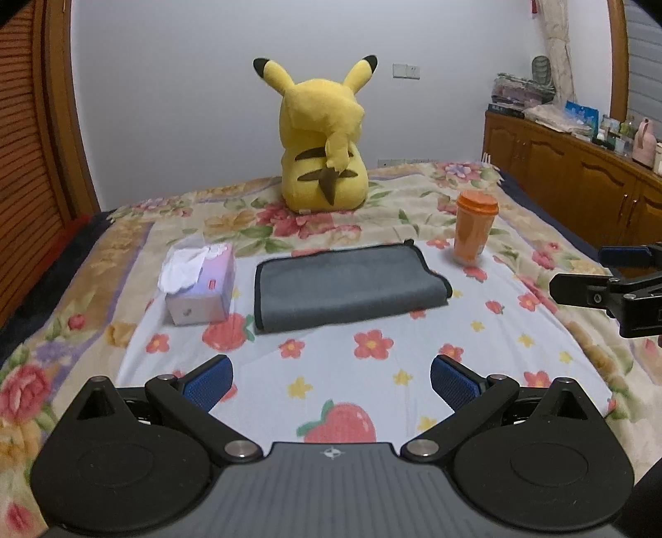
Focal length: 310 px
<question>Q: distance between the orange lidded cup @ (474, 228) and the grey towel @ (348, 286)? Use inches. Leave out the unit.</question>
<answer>9.9</answer>
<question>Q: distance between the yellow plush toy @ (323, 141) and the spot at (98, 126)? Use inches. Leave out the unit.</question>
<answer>61.7</answer>
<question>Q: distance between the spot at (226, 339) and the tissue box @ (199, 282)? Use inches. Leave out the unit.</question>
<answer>3.7</answer>
